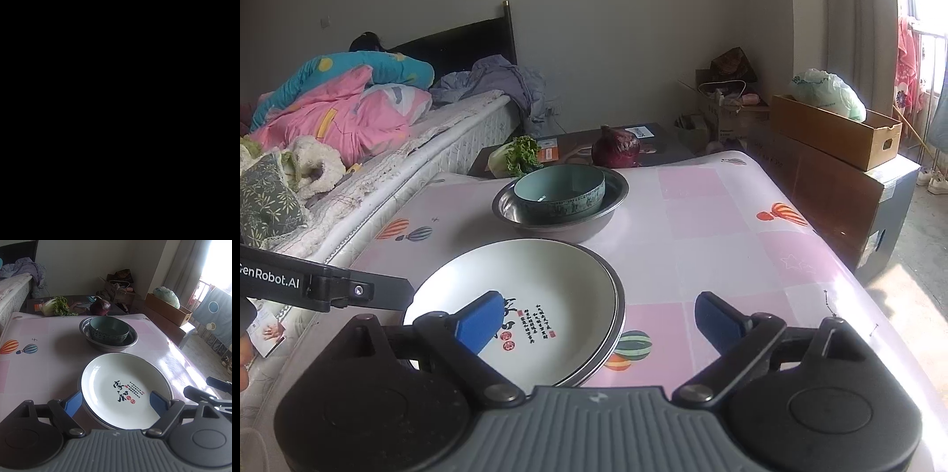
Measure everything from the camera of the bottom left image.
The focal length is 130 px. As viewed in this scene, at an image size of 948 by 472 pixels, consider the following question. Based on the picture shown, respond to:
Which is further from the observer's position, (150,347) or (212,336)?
(212,336)

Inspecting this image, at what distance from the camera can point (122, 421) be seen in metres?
0.22

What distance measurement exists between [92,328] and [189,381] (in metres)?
0.33

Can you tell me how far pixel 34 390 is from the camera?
22.5 cm

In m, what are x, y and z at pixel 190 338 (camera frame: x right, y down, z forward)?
(1.213, -0.300, 1.940)

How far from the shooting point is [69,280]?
1505mm

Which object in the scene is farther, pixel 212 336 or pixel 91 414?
pixel 212 336

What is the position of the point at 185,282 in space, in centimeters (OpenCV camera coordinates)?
(80.3, -86.6, 123.8)

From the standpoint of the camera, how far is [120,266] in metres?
1.61

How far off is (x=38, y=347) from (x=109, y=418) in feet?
0.85

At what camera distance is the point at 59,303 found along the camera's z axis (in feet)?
1.69

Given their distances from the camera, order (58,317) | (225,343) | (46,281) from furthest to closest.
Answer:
(225,343) > (46,281) > (58,317)

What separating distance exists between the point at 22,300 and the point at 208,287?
9.274ft

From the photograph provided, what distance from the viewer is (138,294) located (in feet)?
5.15

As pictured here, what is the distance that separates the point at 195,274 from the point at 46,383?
1.66 m

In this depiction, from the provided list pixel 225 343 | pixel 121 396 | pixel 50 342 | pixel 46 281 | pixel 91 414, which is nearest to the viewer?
pixel 91 414

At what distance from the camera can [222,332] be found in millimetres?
1729

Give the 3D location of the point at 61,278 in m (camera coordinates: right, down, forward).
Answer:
(-0.718, -1.030, 1.437)

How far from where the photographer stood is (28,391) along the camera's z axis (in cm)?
21.9

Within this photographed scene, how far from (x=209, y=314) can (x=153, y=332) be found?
7.034ft

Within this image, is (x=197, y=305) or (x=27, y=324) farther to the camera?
(x=197, y=305)

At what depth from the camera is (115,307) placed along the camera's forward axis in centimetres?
78.2

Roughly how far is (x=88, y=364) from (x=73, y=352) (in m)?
0.09
